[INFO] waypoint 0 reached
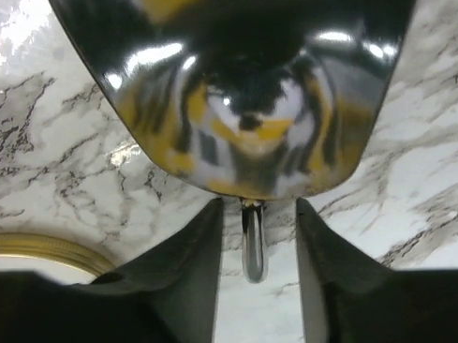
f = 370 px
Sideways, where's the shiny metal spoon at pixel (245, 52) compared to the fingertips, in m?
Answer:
Left 0.002 meters.
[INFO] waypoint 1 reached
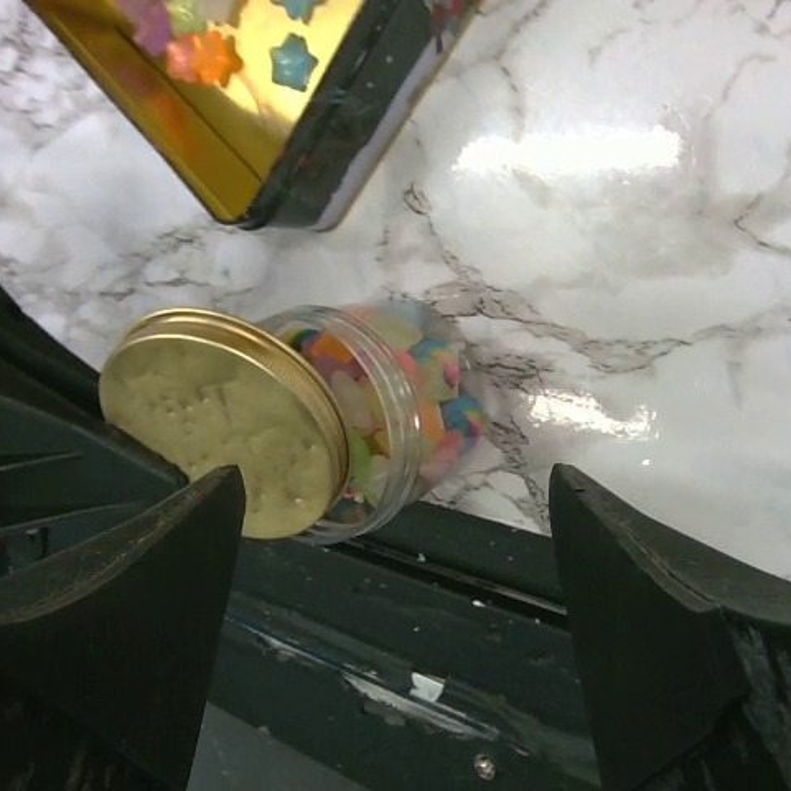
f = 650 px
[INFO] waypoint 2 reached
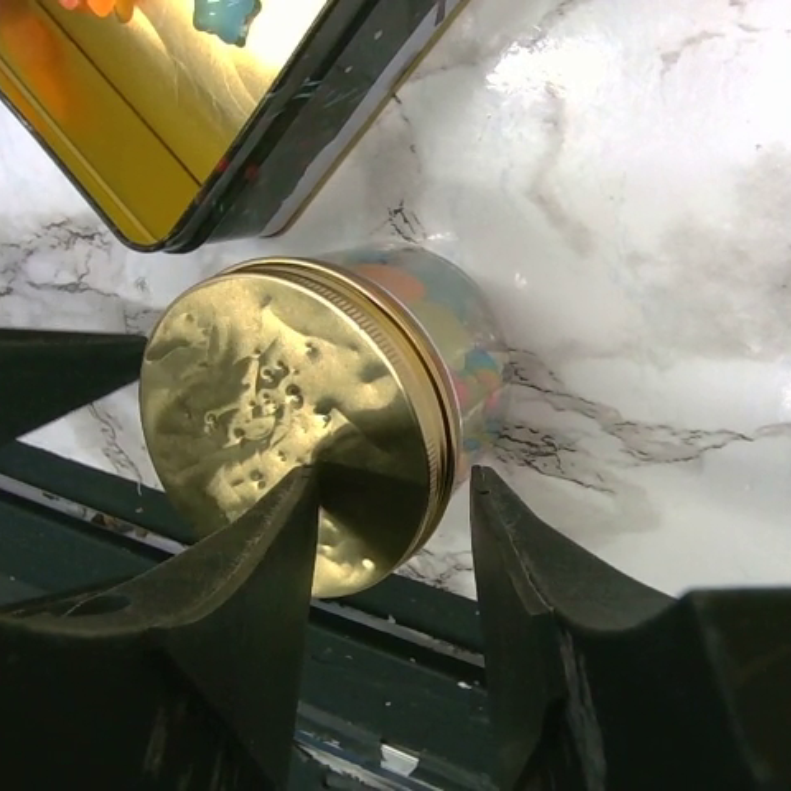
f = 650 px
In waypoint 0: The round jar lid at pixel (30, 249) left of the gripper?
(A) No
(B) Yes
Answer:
(B)
